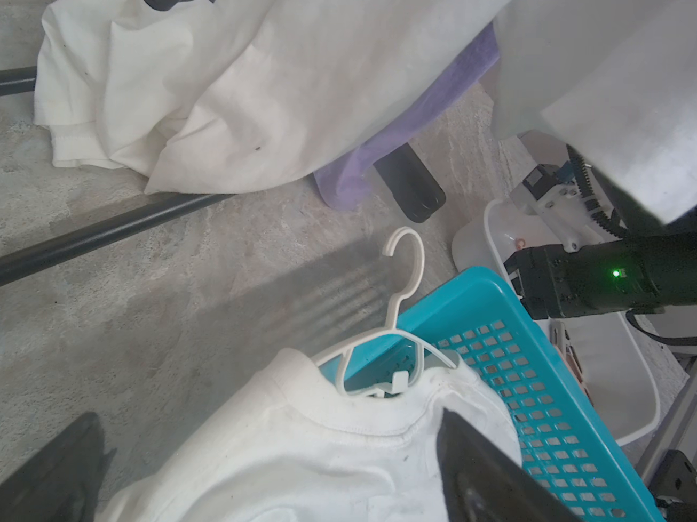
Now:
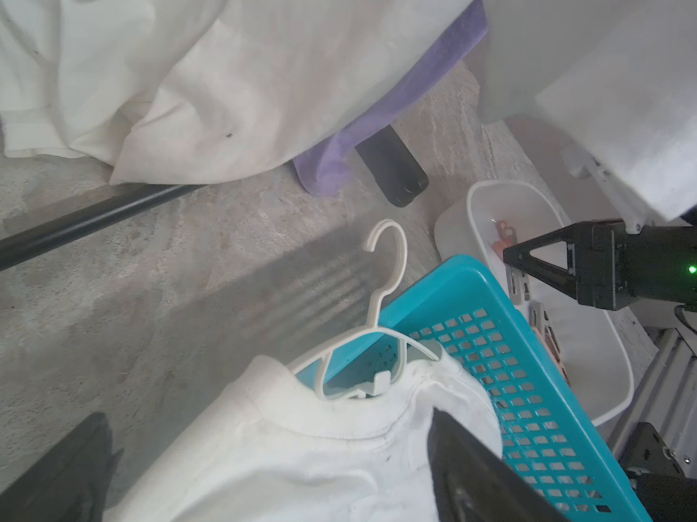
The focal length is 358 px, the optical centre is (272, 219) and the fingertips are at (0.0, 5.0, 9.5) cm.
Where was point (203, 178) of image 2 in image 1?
[232, 188]
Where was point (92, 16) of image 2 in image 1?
[137, 42]
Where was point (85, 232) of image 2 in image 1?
[121, 236]
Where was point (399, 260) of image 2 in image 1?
[416, 267]
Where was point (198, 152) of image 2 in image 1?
[229, 164]
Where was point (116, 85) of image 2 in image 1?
[154, 103]
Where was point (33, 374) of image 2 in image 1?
[72, 365]
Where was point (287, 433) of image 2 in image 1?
[309, 423]
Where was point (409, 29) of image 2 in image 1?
[425, 52]
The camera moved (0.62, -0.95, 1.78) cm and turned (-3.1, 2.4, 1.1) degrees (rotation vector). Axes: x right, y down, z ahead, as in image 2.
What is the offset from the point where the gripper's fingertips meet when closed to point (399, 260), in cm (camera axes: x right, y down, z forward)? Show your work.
Same point in image 1: (416, 267)
Lens distortion: small
Without the rotation = (416, 267) rotated by (3.1, -2.4, -1.1) degrees = (399, 244)
Shift in y = 244 - 260 = -16 px
Pixels from centre = 244 - 219 = 25 px
Depth = (focal length * move down - pixels from centre * move ahead) / shift = (358 * (-0.95) - 25 * 1.78) / (-16) = (-340.1 - 44.5) / (-16) = -384.6 / (-16) = 24.0 cm
Right of the camera = (x - centre x) * depth / focal length = (399 - 272) * 24.0 / 358 = 8.5 cm
Down from the camera = (y - centre y) * depth / focal length = (260 - 219) * 24.0 / 358 = 2.7 cm
Offset = (right, down, depth) - fingertips = (8.5, 2.7, 24.0) - (0.0, 5.0, 9.5) = (8.5, -2.3, 14.5) cm
Between the fingers? no
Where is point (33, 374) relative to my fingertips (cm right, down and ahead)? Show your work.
Same point in image 1: (72, 365)
Lens distortion: small
Without the rotation = (72, 365) rotated by (3.1, -2.4, -1.1) degrees = (59, 350)
Shift in x = 59 - 33 = 26 px
Pixels from centre = 59 - 272 = -213 px
Depth = (focal length * move right - pixels from centre * move ahead) / shift = (358 * 0.62 - (-213) * 1.78) / 26 = (221.96 - (-379.14)) / 26 = 601.1 / 26 = 23.1 cm
Right of the camera ≈ -15.4 cm
Down from the camera ≈ 9.3 cm
Offset = (right, down, depth) - fingertips = (-15.4, 9.3, 23.1) - (0.0, 5.0, 9.5) = (-15.4, 4.3, 13.6) cm
Between the fingers? no
